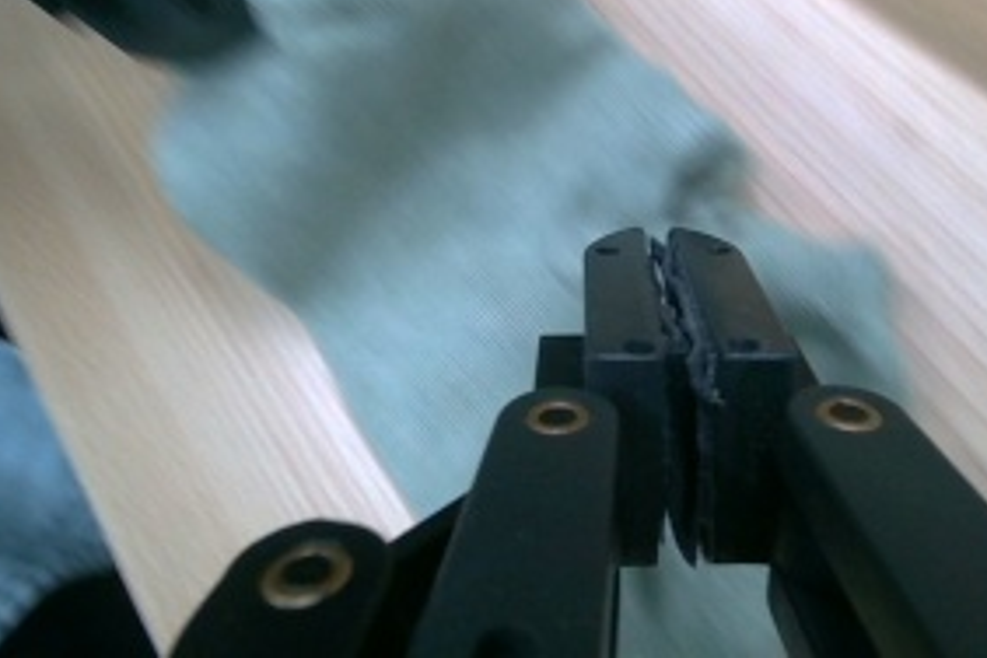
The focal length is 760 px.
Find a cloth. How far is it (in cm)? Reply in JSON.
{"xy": [439, 131], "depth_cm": 12.1}
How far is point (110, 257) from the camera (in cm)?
16.2
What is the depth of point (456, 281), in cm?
11.8
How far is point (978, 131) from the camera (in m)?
0.13
